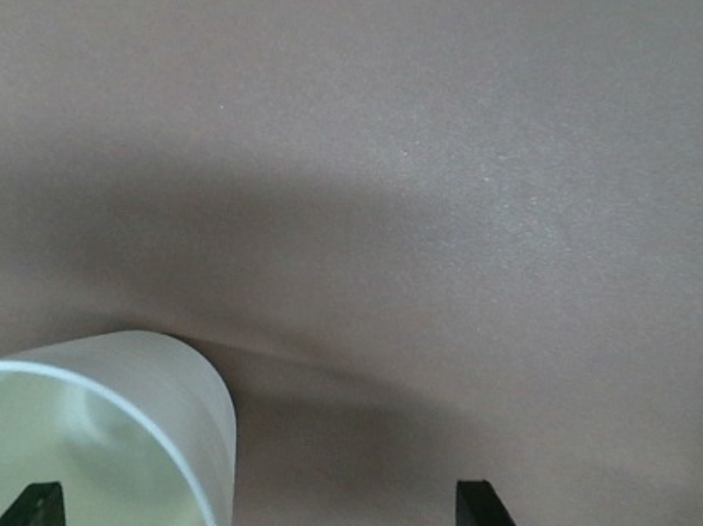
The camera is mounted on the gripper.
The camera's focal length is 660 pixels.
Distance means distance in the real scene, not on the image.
* **the spot at pixel (31, 386) distance from the spot at pixel (479, 152):** 142 millimeters
* **the spot at pixel (392, 521) distance from the spot at pixel (438, 513):** 14 millimeters
* **the spot at pixel (532, 74) distance from the spot at pixel (310, 9):** 64 millimeters
* **camera depth of the spot at pixel (438, 513):** 197 millimeters
